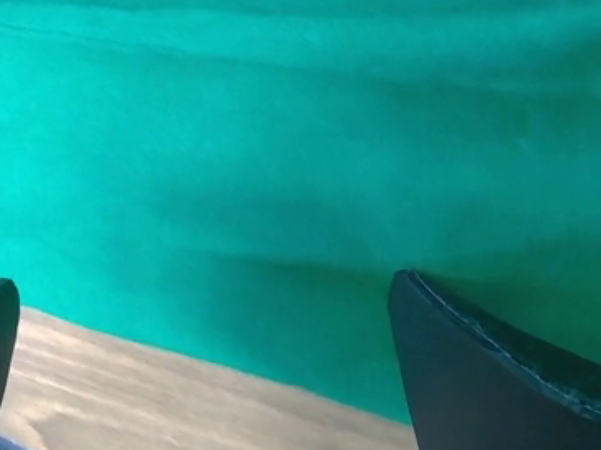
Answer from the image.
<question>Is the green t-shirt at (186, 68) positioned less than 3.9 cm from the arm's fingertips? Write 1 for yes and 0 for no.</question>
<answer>0</answer>
